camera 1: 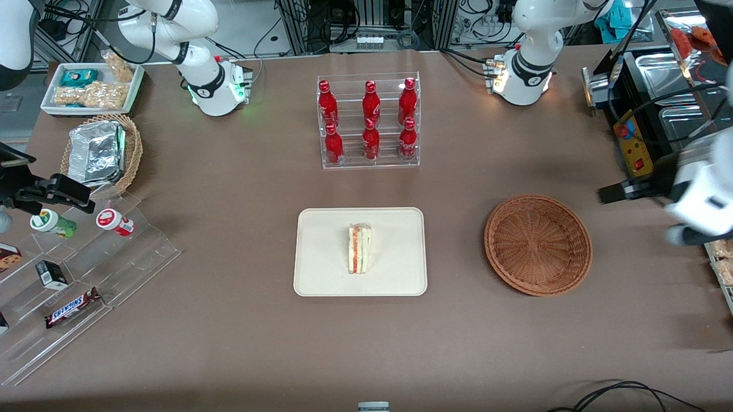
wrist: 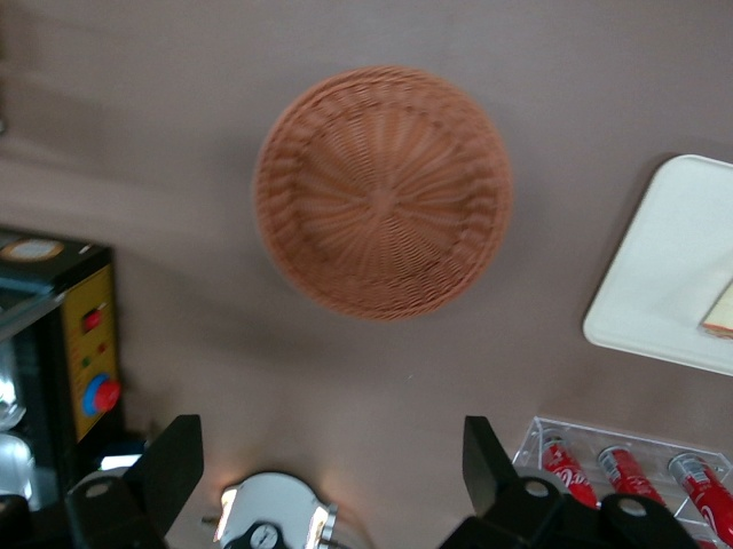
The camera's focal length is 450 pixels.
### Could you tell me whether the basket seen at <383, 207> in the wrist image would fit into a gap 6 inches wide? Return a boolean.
False

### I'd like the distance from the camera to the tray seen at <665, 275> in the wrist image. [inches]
The depth is 22.7 inches.

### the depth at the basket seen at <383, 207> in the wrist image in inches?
The camera is 21.8 inches from the basket seen at <383, 207> in the wrist image.

